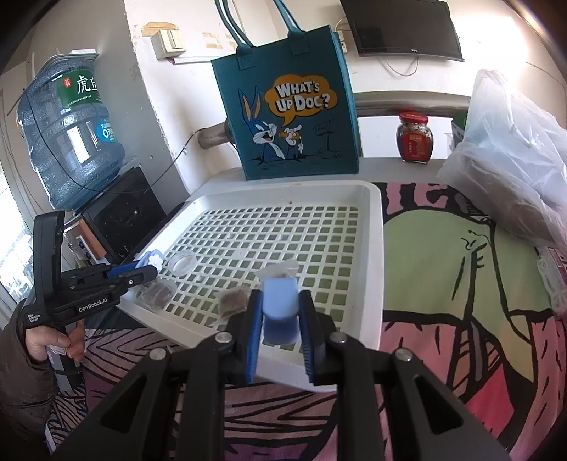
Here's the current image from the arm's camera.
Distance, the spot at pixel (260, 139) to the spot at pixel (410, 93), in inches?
14.0 inches
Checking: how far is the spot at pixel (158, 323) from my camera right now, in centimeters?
16.4 centimeters
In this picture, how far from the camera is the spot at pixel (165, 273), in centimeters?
26.4 centimeters
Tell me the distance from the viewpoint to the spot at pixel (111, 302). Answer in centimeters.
15.1 centimeters
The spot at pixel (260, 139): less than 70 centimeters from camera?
yes
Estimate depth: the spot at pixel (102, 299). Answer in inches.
5.6 inches
